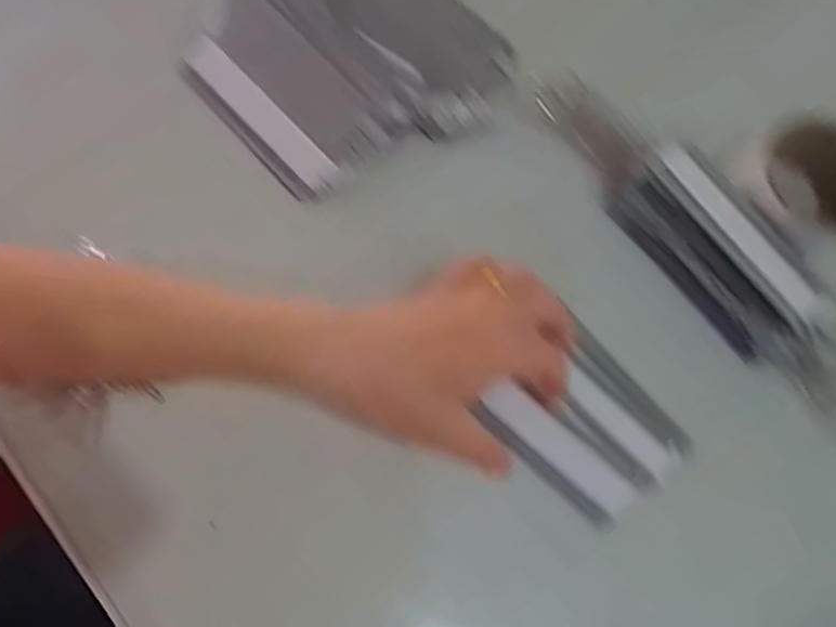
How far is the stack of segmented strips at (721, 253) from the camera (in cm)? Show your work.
Edge pixels: (638, 167), (814, 353)
Physical size ≈ 16.1 cm
Apparent size = √((814 − 638)² + (353 − 167)²) = 256 px
Focal length ≈ 640 px
Distance = focal length × physical size ÷ apparent size = 640 × 16.1 ÷ 256 = 40.2 cm
